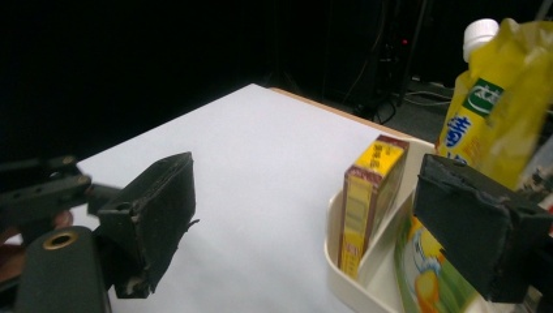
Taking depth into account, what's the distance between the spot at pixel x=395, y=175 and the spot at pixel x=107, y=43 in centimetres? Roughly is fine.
96
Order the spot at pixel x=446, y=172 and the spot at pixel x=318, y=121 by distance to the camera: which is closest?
spot at pixel x=446, y=172
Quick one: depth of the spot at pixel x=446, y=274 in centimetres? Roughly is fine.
16
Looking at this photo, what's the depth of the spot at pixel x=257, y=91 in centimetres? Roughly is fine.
57
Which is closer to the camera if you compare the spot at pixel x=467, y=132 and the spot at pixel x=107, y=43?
spot at pixel x=467, y=132
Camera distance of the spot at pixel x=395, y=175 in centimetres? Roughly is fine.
21
